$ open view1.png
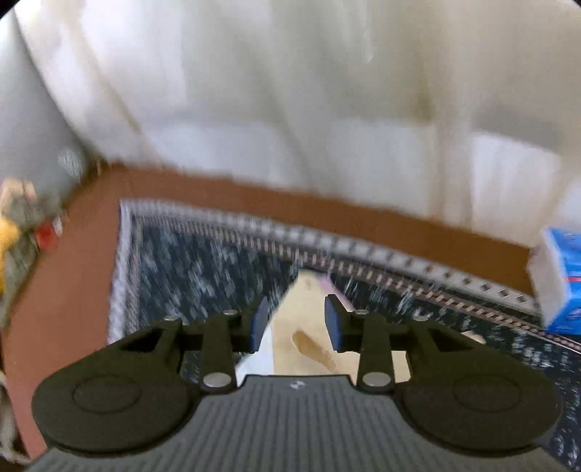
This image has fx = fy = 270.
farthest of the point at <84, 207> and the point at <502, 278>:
point at <84, 207>
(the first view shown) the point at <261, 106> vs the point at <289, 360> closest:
point at <289, 360>
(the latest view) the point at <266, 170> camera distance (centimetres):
39
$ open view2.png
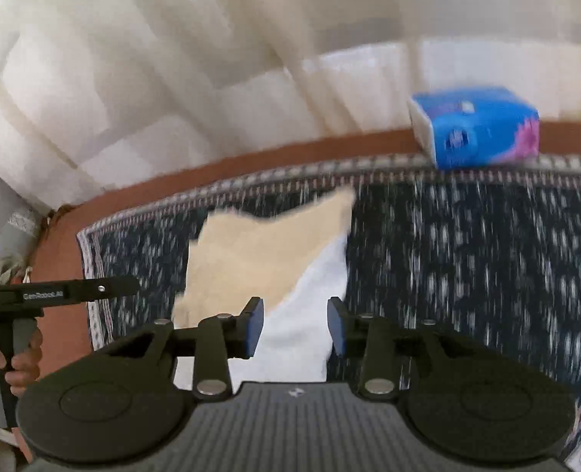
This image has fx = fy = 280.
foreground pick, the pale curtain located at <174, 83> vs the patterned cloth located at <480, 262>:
patterned cloth
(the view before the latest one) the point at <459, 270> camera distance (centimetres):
24
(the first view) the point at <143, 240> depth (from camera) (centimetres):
38
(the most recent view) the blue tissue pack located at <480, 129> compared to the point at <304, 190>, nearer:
blue tissue pack located at <480, 129>
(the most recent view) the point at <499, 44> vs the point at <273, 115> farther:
point at <273, 115>
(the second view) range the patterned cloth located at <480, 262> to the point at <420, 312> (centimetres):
6
